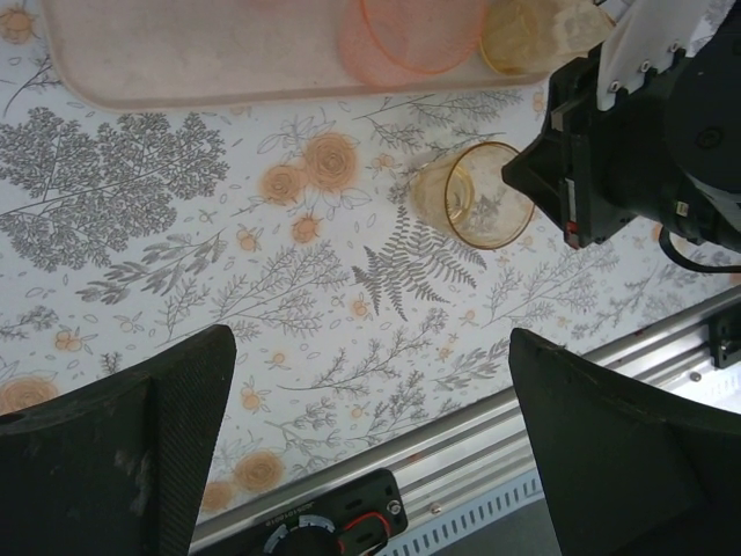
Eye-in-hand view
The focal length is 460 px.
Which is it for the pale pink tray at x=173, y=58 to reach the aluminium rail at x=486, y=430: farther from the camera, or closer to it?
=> farther
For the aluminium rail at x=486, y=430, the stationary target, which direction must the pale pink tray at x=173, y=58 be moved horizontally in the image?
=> right
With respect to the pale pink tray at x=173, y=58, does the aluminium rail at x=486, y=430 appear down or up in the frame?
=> down
